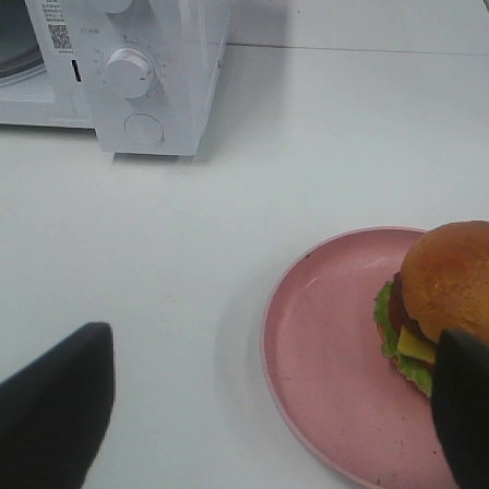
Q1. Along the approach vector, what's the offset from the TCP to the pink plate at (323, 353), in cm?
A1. 21.8

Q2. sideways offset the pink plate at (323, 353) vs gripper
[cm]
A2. right 3.5

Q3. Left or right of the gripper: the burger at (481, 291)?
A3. right

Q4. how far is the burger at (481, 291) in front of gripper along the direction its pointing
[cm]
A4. 17.1

